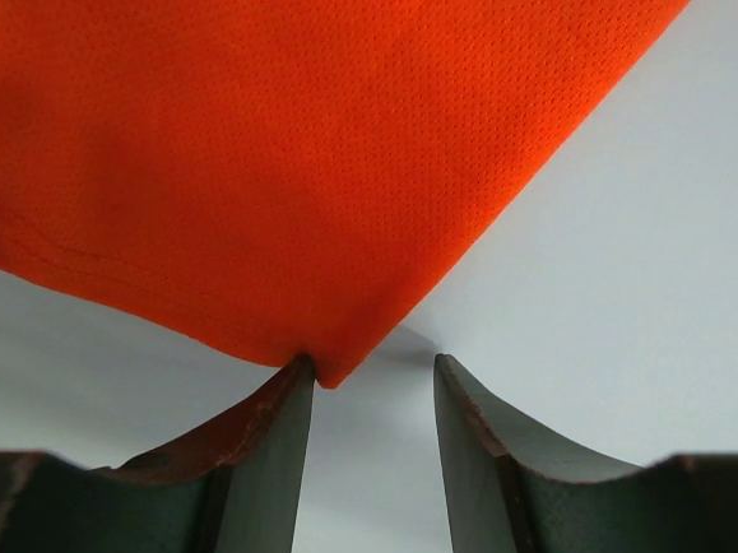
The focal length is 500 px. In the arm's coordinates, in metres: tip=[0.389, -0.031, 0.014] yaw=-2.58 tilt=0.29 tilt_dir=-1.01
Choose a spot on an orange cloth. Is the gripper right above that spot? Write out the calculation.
Orange cloth: at (283, 166)
Spot straight below the gripper: (370, 359)
Error right in the image ≈ -0.019 m
Error up in the image ≈ 0.062 m
Image right, in the arm's axes = (cos(yaw), sin(yaw)) = (cos(-2.58), sin(-2.58)) = (-0.846, -0.533)
Image up, in the arm's axes = (-sin(yaw), cos(yaw)) = (0.533, -0.846)
Move = error right · image right + error up · image up = -0.019 · (-0.846, -0.533) + 0.062 · (0.533, -0.846) = (0.049, -0.042) m
New position = tip + move = (0.389, -0.031) + (0.049, -0.042) = (0.438, -0.073) m
Distance to move = √(0.049² + (-0.042)²) = 0.065 m
Lined up (within 0.02 m)? 0.065 ≥ 0.02, so no
